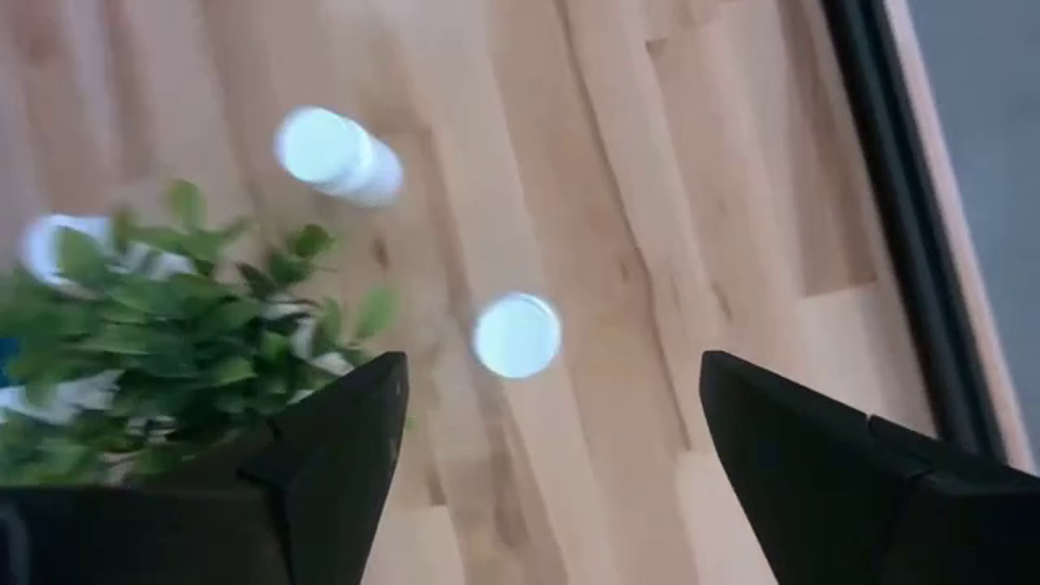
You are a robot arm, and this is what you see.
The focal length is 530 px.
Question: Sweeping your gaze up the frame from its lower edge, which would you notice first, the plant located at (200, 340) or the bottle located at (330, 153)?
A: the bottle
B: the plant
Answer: B

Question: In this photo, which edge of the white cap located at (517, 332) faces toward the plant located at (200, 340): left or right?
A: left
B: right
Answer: A

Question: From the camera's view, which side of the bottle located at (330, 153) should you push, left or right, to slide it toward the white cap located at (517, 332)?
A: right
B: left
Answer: B

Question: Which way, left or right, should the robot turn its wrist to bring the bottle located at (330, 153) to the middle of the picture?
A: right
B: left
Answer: B

